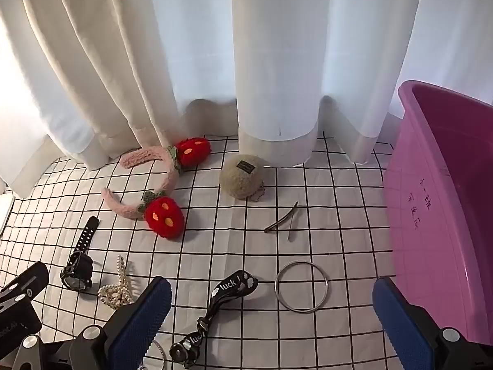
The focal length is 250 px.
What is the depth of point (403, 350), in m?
0.075
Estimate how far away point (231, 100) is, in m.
0.409
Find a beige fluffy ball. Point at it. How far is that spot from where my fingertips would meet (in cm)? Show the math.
Where the fingertips would meet: pixel (273, 285), depth ≈ 12.9 cm
Beige fluffy ball: pixel (240, 178), depth ≈ 37.4 cm
Forward = object depth − fingertip depth = 37.4 − 12.9 = 24.5 cm
Right of the fingertips ≈ -4.7 cm
Down from the fingertips ≈ -9.1 cm
Total distance = √(forward² + right² + down²) = √(24.5² + (-4.7)² + (-9.1)²) = 26.6 cm
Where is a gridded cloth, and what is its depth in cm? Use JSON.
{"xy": [265, 356], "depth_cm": 28.5}
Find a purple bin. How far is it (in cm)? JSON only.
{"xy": [481, 242], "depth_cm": 35.0}
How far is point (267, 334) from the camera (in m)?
0.301
